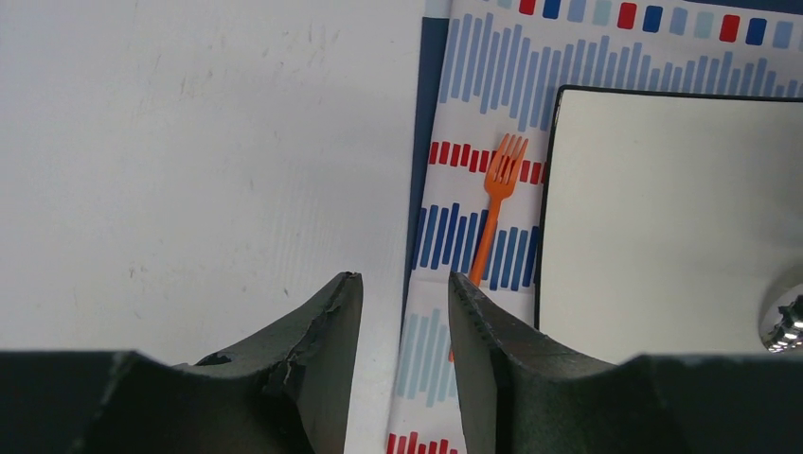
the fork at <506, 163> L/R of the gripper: right
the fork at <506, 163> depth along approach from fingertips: 16.0 centimeters
